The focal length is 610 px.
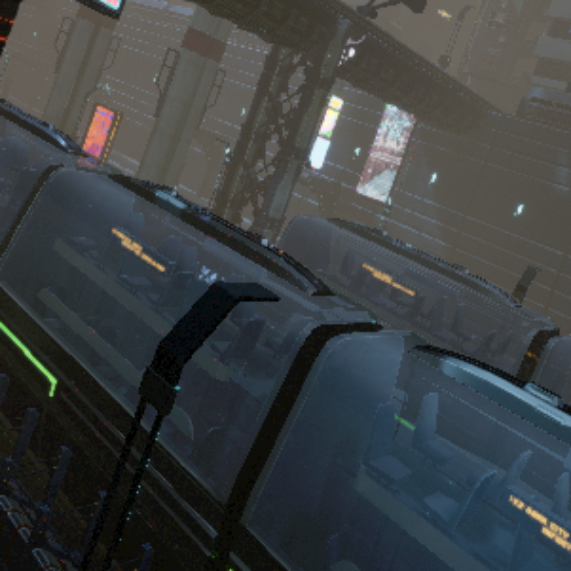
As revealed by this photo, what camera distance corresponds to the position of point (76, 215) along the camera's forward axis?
13502 mm

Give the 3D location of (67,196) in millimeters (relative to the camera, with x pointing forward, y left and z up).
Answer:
(14236, 4691, 2103)

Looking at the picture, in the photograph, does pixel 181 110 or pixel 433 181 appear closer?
pixel 181 110

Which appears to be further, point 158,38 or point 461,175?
point 158,38

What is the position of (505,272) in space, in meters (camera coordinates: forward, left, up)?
(30.92, -11.61, 0.73)

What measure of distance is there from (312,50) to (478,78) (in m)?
26.2

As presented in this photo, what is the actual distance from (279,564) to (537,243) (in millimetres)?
25594

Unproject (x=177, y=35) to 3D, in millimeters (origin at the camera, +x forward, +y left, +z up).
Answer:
(51313, 9207, 21646)

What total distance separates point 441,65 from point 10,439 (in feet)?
105

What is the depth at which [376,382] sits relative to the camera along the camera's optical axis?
9.80 metres

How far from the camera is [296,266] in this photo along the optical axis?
1028 cm

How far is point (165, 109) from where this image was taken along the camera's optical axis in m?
30.3

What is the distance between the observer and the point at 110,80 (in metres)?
57.5

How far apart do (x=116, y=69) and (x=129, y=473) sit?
53923mm

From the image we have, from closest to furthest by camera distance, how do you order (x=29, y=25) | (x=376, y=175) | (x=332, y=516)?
1. (x=332, y=516)
2. (x=376, y=175)
3. (x=29, y=25)

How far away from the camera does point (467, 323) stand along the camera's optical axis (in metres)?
32.6

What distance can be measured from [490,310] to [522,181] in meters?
7.08

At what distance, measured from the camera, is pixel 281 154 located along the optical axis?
23.6 meters

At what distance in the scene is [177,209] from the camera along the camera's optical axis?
12077mm

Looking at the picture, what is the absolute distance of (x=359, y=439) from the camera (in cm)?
1012

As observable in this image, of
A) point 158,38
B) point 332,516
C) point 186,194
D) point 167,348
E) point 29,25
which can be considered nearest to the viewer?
point 167,348

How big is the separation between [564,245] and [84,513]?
2503 cm

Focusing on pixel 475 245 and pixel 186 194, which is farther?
pixel 186 194
